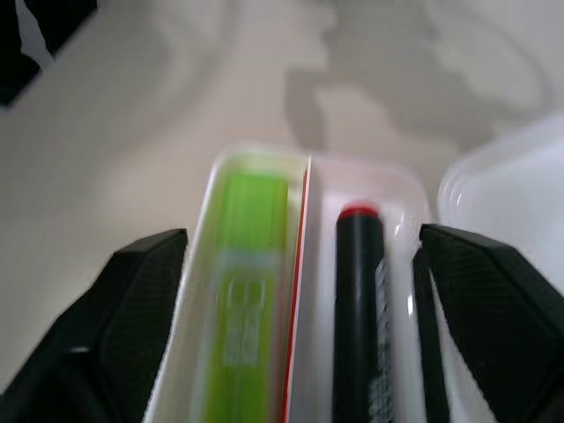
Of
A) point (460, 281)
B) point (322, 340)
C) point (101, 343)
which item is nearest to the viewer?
point (101, 343)

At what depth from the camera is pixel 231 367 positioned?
11.1cm

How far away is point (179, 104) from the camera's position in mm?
184

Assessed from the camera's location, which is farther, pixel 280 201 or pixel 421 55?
pixel 421 55

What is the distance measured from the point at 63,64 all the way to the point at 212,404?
0.192 meters

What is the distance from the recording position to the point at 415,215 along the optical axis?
15.6cm

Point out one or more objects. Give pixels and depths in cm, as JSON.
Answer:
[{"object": "green marker", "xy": [246, 300], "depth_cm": 12.2}]

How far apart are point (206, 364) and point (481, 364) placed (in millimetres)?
79

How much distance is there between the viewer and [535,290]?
6.3cm

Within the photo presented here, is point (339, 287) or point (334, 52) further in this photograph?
point (334, 52)

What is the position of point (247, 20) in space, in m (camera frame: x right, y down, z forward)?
(-0.020, -0.129, 0.234)

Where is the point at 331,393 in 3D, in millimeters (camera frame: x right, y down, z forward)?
(19, 64, 121)

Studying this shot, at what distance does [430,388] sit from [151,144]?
0.156 meters

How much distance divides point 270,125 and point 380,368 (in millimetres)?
125

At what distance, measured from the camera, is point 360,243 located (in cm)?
13.7

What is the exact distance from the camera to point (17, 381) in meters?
0.056

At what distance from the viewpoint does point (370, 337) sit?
0.393ft

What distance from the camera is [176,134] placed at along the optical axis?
0.561ft
